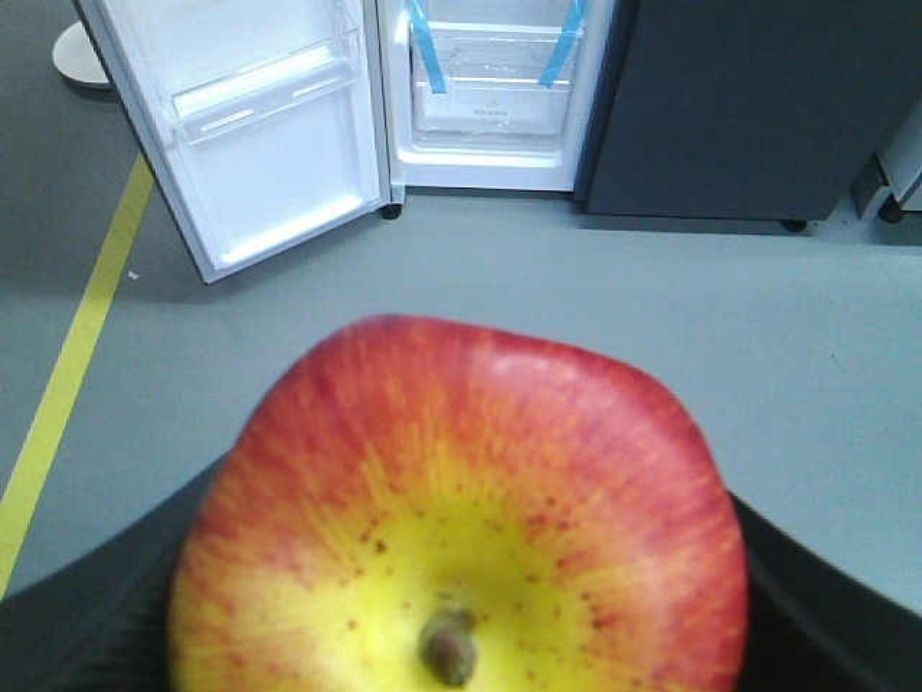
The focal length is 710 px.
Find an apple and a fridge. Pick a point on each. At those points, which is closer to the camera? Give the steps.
Apple: pixel (476, 508), depth: about 8.3 cm
Fridge: pixel (285, 118), depth: about 110.4 cm
Compare the depths: 8.3 < 110.4
Closer: apple
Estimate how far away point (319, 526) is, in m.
0.081
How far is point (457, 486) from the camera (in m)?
0.083
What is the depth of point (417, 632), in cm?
8.1
